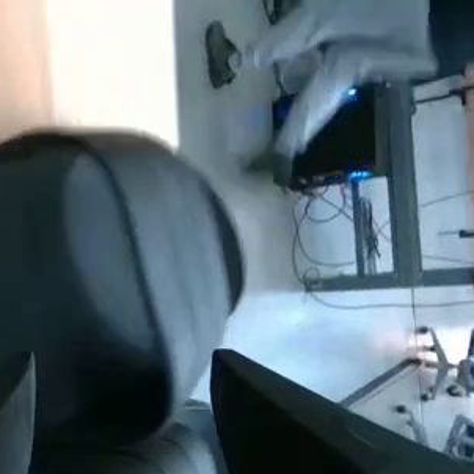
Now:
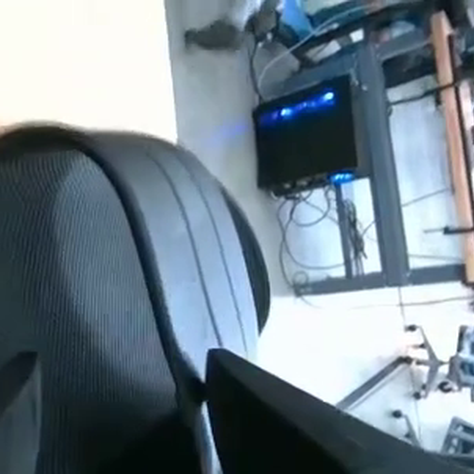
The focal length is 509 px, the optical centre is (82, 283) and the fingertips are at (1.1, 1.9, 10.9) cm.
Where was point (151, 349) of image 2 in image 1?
[138, 325]
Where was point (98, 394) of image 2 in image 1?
[94, 350]
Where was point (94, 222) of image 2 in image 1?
[94, 216]
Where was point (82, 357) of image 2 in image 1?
[81, 325]
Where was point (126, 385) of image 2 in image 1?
[117, 347]
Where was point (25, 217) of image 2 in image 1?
[38, 209]
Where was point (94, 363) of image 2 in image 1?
[91, 330]
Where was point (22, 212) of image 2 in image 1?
[35, 205]
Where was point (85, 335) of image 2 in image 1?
[85, 309]
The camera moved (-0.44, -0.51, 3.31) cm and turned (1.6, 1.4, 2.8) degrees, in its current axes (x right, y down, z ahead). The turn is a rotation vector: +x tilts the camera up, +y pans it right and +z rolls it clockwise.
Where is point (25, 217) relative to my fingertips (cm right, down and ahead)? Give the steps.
Match in image 1: (38, 209)
Lens distortion: small
Without the rotation = (38, 209) rotated by (-1.6, -1.4, -2.8) degrees = (22, 226)
Parallax in y = 226 - 217 = 9 px, too small to triangulate
Depth ~ 12.3 cm
Right of the camera = (x - centre x) * depth / focal length = (25 - 82) * 12.3 / 509 = -1.4 cm
Down from the camera = (y - centre y) * depth / focal length = (217 - 283) * 12.3 / 509 = -1.6 cm
From the fingertips = (right, down, depth) - fingertips = (-1.4, -1.6, 12.3) - (1.1, 1.9, 10.9) = (-2.5, -3.5, 1.4) cm
Is that point where the fingertips would close? no
